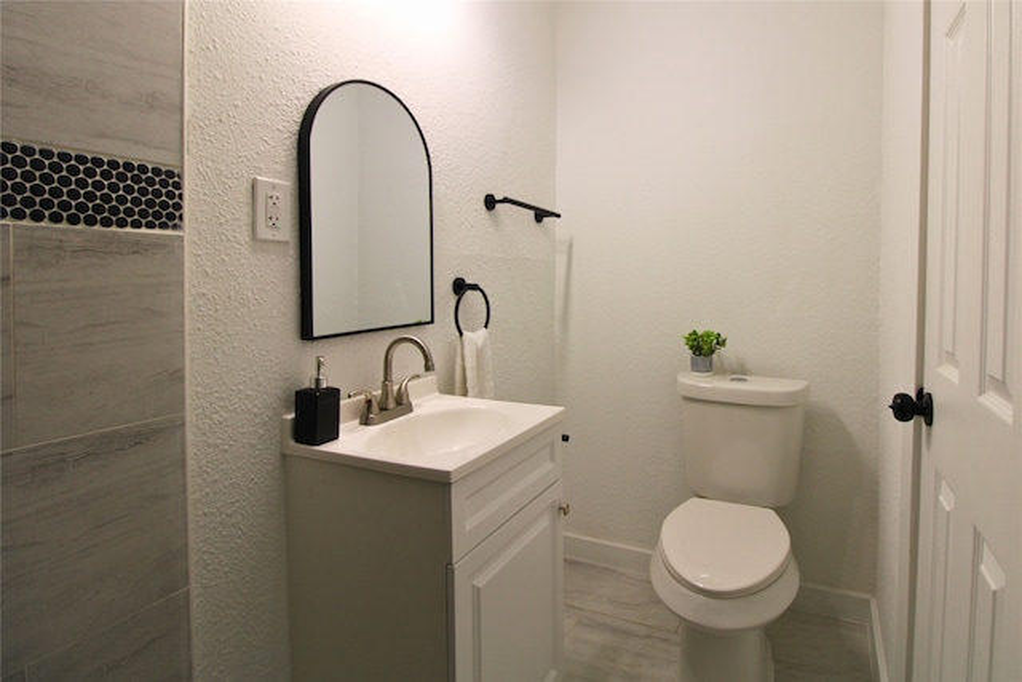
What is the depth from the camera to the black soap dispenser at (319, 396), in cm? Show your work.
Edges: (319, 356), (315, 446)
Physical size parallel to the image plane ≈ 18.0 cm
Apparent size = √((319 − 315)² + (446 − 356)²) = 90 px
Focal length ≈ 580 px
Depth = focal length × physical size / apparent size = 580 × 18.0 / 90 = 116.0 cm
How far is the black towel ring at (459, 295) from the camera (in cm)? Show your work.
Edges: (458, 276), (461, 337)
Physical size parallel to the image plane ≈ 18.3 cm
Apparent size = √((461 − 458)² + (337 − 276)²) = 61 px
Depth = focal length × physical size / apparent size = 580 × 18.3 / 61 = 174.0 cm
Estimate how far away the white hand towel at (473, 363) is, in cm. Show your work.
Edges: (481, 327), (481, 398)
Physical size parallel to the image plane ≈ 20.7 cm
Apparent size = 398 − 327 = 71 px
Depth = focal length × physical size / apparent size = 580 × 20.7 / 71 = 169.1 cm
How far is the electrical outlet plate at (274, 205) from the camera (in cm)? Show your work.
Edges: (271, 178), (271, 241)
Physical size parallel to the image plane ≈ 12.3 cm
Apparent size = 241 − 178 = 63 px
Depth = focal length × physical size / apparent size = 580 × 12.3 / 63 = 113.2 cm
